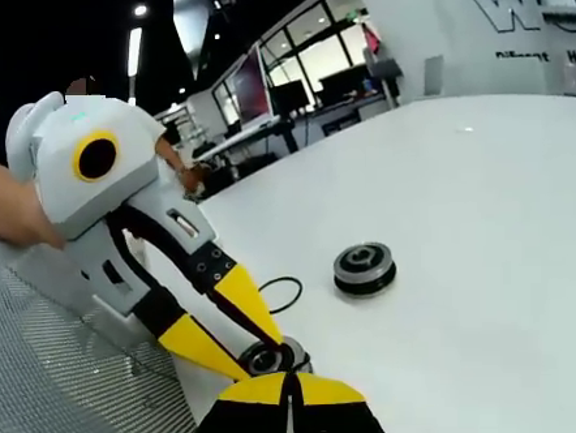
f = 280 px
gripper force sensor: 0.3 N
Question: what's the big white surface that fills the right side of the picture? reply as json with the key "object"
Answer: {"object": "table"}

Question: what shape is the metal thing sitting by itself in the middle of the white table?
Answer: it's round, like a short cylinder with a groove around its side.

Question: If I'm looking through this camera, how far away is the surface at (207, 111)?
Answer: 4538 mm

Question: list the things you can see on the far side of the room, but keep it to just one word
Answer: monitors

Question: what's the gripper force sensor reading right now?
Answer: the gripper force sensor reads 0.3 N.

